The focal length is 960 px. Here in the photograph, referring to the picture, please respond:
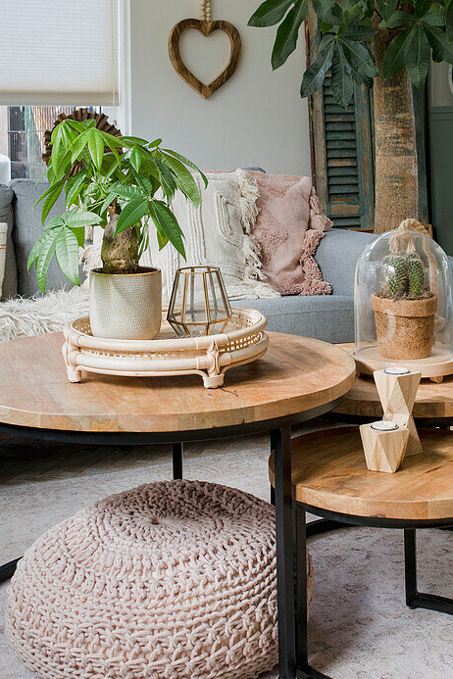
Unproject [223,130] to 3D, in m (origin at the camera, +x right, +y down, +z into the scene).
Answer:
(-0.02, -0.92, 4.17)

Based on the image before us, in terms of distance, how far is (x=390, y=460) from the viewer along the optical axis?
1.65 metres

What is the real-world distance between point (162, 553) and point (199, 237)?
181 cm

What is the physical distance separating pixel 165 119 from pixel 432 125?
4.50 feet

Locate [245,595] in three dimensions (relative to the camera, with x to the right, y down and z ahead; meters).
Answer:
(0.03, 0.43, 1.66)

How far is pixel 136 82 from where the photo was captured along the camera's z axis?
399cm

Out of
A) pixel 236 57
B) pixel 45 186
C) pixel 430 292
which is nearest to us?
pixel 430 292

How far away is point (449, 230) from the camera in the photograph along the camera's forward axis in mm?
4526

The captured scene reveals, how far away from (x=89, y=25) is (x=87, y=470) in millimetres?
1961

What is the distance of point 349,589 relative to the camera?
2080mm

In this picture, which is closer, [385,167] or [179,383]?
[179,383]

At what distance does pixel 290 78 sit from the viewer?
427 cm

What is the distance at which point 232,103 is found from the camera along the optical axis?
164 inches

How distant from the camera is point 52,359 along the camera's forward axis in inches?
75.5

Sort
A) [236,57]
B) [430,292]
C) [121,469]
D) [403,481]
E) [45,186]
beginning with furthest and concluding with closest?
[236,57] → [45,186] → [121,469] → [430,292] → [403,481]

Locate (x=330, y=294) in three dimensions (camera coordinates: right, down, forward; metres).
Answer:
(0.37, -0.16, 3.37)

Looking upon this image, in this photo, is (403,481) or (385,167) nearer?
(403,481)

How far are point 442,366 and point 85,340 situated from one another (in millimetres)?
724

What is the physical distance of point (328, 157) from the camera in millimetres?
4371

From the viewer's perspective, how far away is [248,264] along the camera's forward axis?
3392 millimetres

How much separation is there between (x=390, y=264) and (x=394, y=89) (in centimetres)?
184

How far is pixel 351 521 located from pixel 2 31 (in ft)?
9.49

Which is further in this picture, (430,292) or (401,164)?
(401,164)
